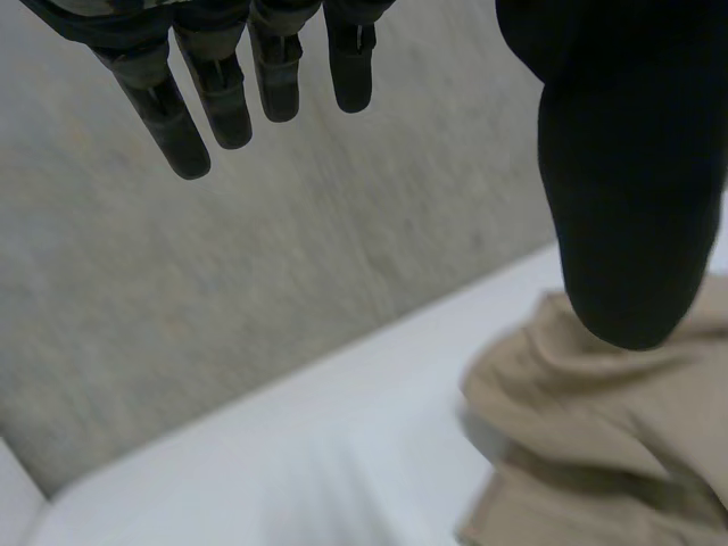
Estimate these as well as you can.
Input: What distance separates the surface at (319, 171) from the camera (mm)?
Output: roughly 687 millimetres
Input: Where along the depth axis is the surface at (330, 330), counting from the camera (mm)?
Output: roughly 741 millimetres
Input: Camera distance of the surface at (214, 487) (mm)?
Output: roughly 513 millimetres
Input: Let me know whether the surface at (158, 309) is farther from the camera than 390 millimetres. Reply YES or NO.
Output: YES
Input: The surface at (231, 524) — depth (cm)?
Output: roughly 44.5 centimetres
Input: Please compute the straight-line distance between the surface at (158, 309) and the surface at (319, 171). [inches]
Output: roughly 12.4 inches
